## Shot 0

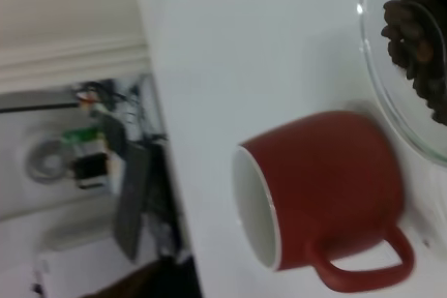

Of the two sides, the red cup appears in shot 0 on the right.
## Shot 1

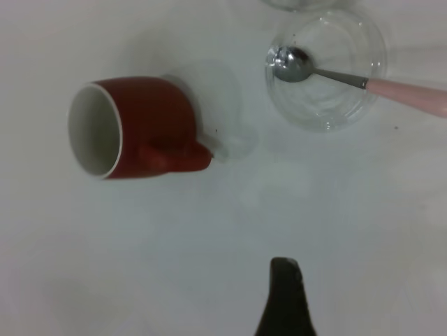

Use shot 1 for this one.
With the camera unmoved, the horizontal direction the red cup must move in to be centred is right.
